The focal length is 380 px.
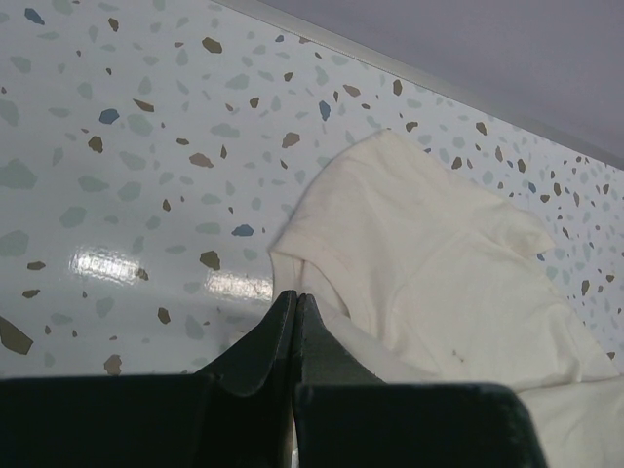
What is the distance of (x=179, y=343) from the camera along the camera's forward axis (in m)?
0.31

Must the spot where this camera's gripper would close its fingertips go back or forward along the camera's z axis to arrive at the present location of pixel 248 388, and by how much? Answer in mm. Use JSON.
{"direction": "back", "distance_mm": 84}

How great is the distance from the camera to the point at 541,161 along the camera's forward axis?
1.693 feet

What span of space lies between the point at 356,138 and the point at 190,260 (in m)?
0.21

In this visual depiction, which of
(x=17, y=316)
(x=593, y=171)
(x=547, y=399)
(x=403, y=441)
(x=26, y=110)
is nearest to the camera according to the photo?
(x=403, y=441)

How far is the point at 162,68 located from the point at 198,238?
155mm

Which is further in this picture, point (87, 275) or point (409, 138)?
point (409, 138)

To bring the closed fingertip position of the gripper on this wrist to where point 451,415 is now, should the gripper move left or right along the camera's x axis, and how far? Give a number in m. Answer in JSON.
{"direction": "right", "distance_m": 0.019}

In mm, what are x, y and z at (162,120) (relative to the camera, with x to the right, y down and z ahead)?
(-136, -102, 328)

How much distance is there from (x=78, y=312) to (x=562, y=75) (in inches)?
22.37

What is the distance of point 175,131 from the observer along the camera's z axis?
1.087 feet

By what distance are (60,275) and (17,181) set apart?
0.08 meters

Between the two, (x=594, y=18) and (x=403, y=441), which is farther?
(x=594, y=18)

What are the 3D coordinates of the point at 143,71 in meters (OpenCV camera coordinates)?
(-0.152, -0.144, 0.328)

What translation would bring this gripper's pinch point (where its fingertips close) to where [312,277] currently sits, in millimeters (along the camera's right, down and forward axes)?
(3, 14, 213)

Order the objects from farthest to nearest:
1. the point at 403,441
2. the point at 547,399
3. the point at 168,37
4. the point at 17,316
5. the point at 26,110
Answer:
the point at 547,399
the point at 168,37
the point at 26,110
the point at 17,316
the point at 403,441

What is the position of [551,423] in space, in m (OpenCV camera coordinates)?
(0.281, 0.224, 0.452)

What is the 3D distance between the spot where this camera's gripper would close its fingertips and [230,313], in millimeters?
196

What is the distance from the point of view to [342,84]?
1.337 feet

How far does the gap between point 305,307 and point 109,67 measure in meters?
0.31

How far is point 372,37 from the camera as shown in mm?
434

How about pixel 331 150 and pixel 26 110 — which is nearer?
pixel 26 110

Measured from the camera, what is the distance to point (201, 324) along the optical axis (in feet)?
1.04

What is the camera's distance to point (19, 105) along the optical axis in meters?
0.29

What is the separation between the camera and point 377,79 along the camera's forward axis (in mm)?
426

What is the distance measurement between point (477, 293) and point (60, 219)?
41.6cm

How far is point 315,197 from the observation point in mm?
374
